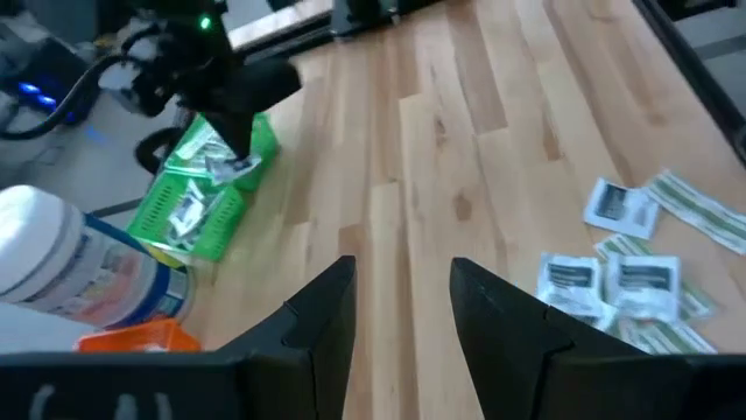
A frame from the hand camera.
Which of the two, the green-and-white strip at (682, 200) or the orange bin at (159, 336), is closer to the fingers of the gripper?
the green-and-white strip
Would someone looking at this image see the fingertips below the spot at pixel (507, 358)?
no
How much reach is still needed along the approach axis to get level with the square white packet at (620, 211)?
around 235 mm
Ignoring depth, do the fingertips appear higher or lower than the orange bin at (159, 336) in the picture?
higher
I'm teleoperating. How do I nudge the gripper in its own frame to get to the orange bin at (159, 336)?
260 mm to the left, 225 mm down, 260 mm forward
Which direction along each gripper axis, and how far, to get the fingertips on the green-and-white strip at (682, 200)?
266 mm to the right, 48 mm down, 225 mm forward
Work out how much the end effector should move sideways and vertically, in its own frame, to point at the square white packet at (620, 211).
219 mm to the right, 63 mm down
